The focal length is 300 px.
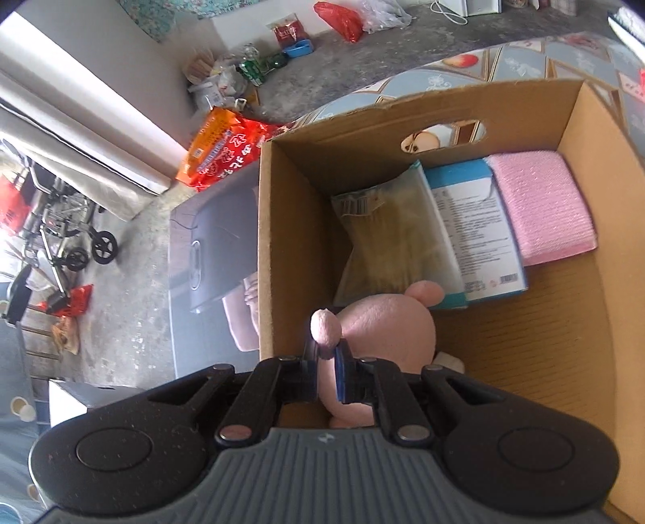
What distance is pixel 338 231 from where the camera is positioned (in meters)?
0.296

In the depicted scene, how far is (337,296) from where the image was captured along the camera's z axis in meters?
0.265

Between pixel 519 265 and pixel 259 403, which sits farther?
pixel 519 265

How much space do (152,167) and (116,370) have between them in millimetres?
925

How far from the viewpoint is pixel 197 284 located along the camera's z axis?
424 millimetres

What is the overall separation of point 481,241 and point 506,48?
359 millimetres

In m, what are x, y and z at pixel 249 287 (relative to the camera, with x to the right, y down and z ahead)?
(-0.100, 0.015, 0.387)

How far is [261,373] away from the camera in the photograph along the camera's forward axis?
90mm

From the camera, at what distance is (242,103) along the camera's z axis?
1170 millimetres

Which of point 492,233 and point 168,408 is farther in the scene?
point 492,233

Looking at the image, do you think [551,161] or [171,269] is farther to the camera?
[171,269]

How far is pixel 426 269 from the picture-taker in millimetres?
235

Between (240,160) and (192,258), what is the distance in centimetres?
77.5

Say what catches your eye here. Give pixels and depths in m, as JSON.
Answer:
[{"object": "cardboard box", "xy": [281, 241], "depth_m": 0.209}, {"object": "pink plush toy", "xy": [386, 327], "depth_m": 0.186}]

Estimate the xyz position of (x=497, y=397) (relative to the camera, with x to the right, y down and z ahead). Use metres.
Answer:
(0.048, 0.034, 0.070)

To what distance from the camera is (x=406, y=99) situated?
0.603ft

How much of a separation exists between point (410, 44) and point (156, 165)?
124.4 centimetres

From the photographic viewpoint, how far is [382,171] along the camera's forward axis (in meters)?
0.263
